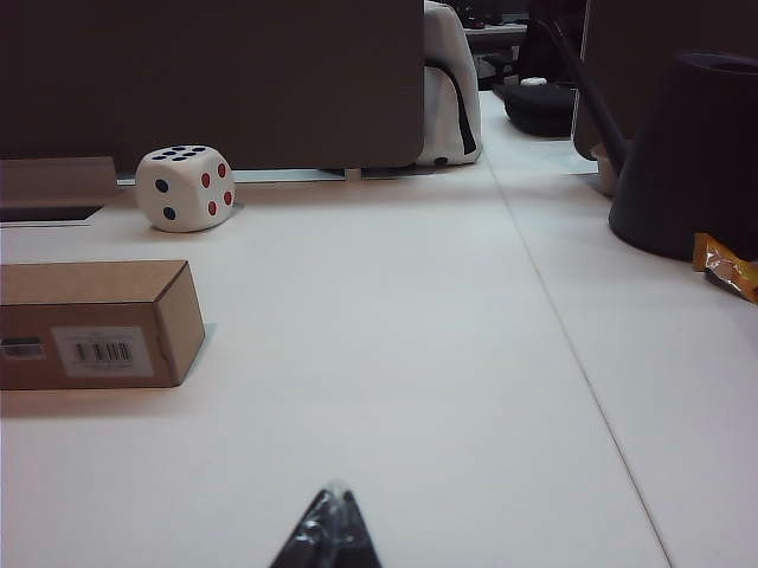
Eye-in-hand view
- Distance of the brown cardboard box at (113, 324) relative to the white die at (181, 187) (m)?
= 0.28
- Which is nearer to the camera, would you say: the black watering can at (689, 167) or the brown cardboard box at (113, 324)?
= brown cardboard box
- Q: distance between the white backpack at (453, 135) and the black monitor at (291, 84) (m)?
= 0.24
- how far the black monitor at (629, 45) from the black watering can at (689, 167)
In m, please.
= 0.26
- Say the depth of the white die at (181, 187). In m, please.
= 0.59
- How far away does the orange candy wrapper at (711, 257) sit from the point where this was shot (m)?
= 0.48
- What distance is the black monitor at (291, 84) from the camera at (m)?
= 0.71
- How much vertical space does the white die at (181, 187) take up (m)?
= 0.08
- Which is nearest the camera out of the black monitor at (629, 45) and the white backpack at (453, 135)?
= black monitor
